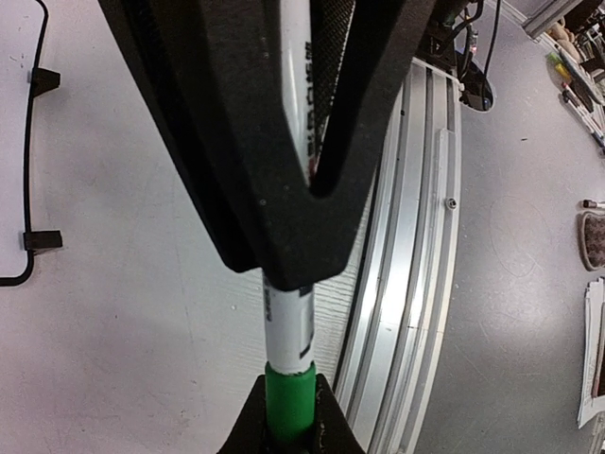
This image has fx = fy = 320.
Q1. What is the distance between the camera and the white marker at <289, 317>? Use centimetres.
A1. 5.6

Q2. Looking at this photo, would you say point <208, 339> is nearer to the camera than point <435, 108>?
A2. yes

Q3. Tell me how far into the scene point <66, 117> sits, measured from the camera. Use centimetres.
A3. 23.4

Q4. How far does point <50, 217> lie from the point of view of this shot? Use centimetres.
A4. 21.5

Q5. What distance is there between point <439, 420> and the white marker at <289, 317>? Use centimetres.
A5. 28.4

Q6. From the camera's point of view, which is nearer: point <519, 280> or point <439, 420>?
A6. point <439, 420>

